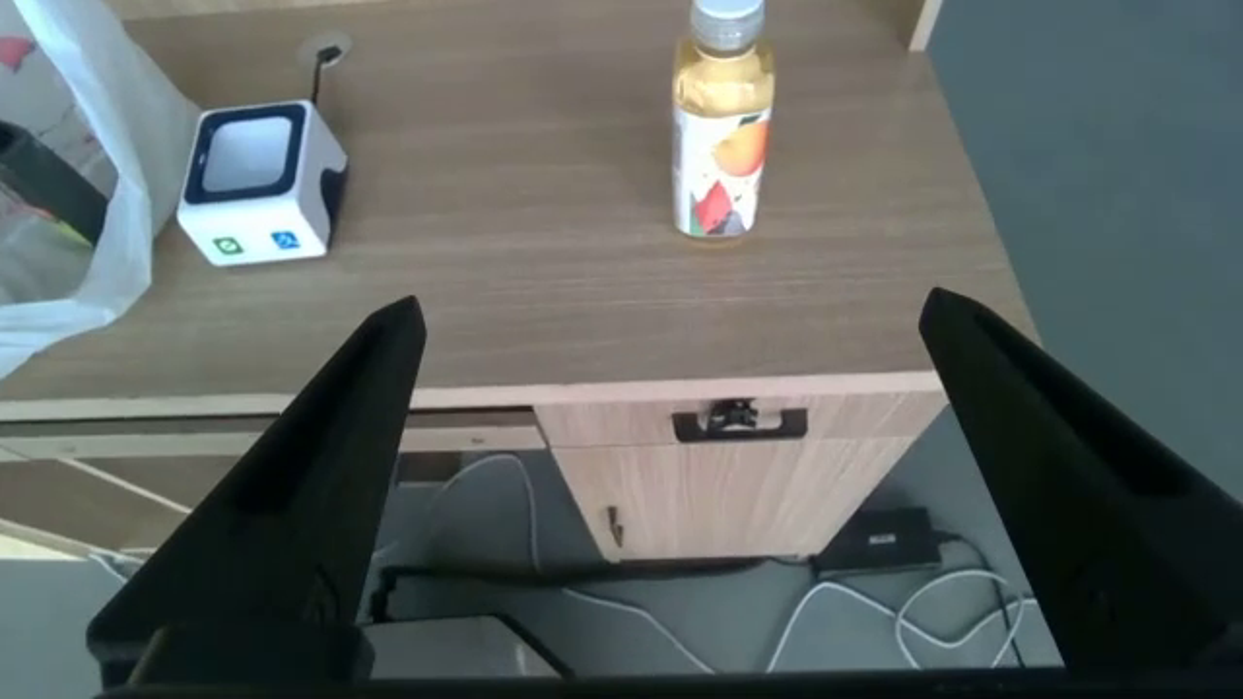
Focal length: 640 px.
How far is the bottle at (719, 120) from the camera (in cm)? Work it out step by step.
Real span ≈ 5.6 cm
Opposite edges: (674, 120), (768, 120)
Apparent span = 768 − 674 = 94 px
Depth = focal length × real span ÷ apparent span = 640 × 5.6 ÷ 94 = 38.1 cm
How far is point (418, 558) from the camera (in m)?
1.096
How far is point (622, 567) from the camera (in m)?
1.077
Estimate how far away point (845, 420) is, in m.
0.517
